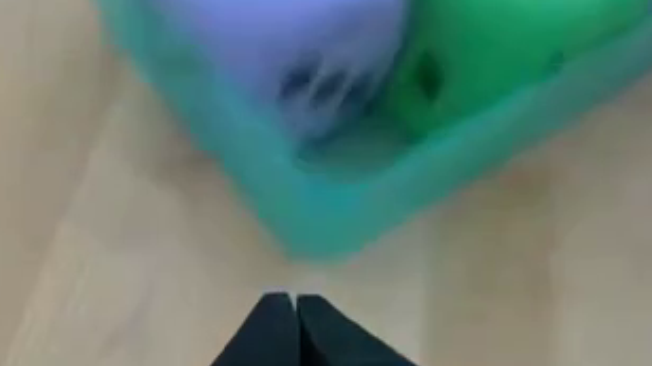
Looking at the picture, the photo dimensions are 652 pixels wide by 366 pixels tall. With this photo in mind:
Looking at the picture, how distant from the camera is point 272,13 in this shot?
0.699 feet

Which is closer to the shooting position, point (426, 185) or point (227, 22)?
point (227, 22)

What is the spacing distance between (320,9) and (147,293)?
4.49 inches

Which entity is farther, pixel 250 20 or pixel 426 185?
pixel 426 185

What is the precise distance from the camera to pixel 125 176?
0.870 feet

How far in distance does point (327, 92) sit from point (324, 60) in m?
0.02

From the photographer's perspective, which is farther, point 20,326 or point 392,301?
point 392,301

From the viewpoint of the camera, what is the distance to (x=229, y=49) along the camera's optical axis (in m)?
0.21

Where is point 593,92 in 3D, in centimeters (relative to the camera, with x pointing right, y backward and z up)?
(11.1, -30.7, 3.8)

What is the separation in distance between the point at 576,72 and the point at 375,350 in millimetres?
205

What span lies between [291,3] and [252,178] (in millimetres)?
68

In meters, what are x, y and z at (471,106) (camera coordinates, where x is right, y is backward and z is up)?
(0.053, -0.267, 0.028)

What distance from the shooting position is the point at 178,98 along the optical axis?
274 mm

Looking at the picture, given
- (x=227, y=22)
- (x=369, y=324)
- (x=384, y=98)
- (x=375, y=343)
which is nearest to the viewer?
(x=375, y=343)

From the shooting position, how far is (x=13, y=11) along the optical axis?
30.6cm

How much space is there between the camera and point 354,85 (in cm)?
25.2

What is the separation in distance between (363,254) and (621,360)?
0.10m

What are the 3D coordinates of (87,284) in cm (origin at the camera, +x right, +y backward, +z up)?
(-8.6, -23.6, -3.6)

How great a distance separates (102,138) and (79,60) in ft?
0.15

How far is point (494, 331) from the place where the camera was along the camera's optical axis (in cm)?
25.3

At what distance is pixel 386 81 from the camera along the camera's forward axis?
287 millimetres

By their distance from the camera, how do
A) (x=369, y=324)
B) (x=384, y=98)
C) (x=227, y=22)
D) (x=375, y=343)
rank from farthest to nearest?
(x=384, y=98) → (x=369, y=324) → (x=227, y=22) → (x=375, y=343)

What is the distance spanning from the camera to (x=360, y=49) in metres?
0.24
